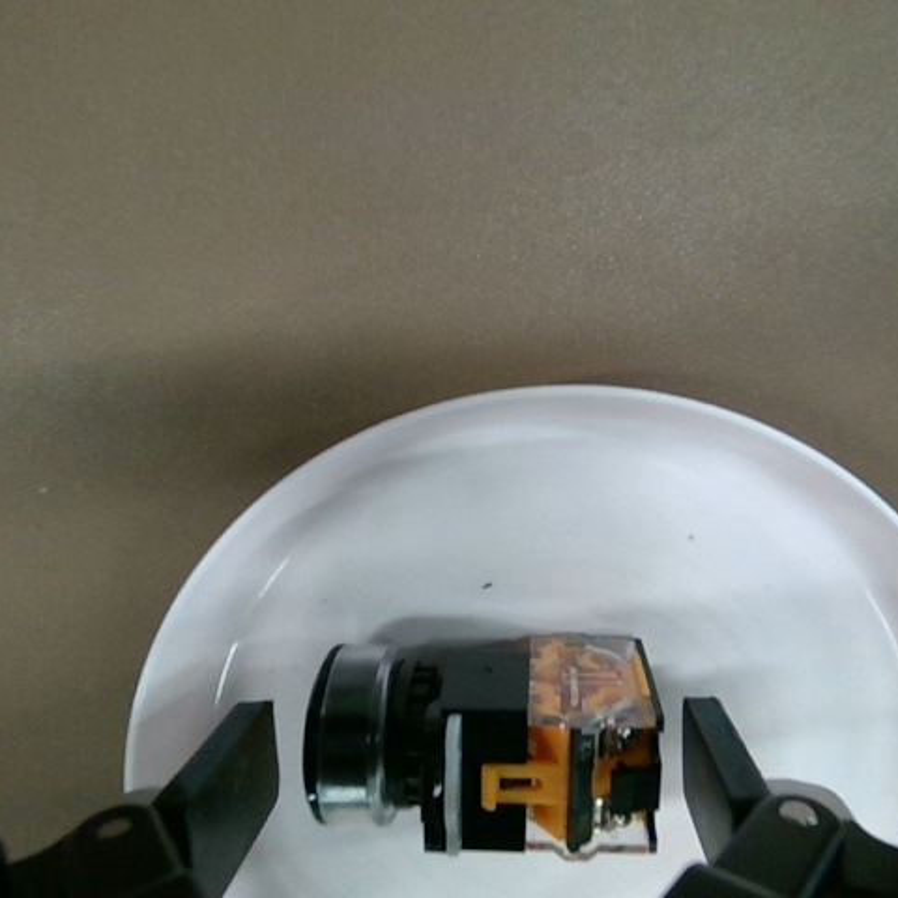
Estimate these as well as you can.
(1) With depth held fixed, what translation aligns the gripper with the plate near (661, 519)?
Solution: Right 0.040 m / up 0.046 m.
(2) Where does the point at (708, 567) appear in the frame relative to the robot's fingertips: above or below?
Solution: Above.
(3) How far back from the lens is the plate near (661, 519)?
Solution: 0.155 m.
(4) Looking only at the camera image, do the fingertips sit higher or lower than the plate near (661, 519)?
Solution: Lower.
